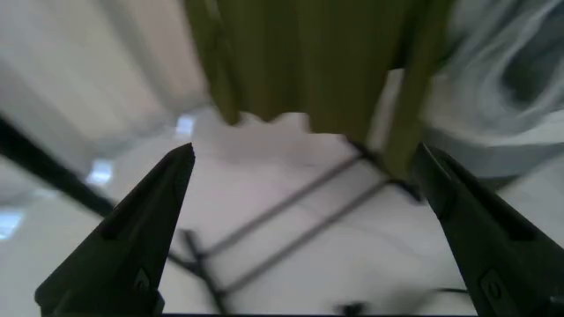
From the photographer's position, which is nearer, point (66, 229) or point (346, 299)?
point (346, 299)

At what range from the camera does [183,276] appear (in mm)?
931

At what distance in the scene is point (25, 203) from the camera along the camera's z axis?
118.4cm

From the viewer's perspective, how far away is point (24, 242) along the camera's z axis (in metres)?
1.082

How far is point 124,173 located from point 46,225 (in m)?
0.343

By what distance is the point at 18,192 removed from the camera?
1155 millimetres

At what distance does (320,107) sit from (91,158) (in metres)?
1.055

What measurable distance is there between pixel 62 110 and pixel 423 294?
1368 millimetres

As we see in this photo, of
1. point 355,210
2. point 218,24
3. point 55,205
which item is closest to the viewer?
point 218,24

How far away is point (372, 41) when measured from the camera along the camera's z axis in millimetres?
445

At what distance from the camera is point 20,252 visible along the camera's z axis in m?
1.062

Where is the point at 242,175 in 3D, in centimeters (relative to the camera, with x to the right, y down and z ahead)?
(-14.7, 6.0, 113.2)

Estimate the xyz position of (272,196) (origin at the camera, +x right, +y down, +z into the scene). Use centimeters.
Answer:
(-2.7, 13.4, 105.8)

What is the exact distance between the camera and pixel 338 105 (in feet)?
1.826

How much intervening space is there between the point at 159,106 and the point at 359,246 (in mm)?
991

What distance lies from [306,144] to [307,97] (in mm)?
610

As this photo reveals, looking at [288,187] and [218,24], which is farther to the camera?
[288,187]

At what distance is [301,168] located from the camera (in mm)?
1111

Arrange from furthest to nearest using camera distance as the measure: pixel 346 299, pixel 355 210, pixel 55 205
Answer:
pixel 55 205 → pixel 355 210 → pixel 346 299

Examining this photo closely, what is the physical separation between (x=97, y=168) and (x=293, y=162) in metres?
0.832

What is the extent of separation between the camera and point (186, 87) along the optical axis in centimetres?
127.0

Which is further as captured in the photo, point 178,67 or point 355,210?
point 178,67

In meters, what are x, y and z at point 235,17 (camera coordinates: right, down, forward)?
(-0.075, -0.241, 0.478)
